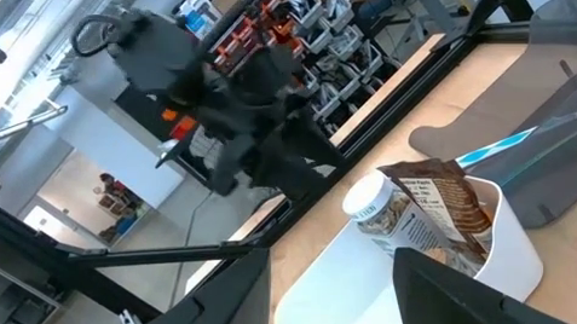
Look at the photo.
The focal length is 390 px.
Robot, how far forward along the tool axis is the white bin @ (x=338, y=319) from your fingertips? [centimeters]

19.9 centimetres

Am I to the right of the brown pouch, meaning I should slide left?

no

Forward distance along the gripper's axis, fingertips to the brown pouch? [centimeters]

14.8 centimetres

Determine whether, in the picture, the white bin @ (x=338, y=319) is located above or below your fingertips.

below

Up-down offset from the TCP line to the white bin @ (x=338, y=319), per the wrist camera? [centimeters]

17.6 centimetres down

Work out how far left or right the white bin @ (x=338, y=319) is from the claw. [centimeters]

3.0 centimetres right

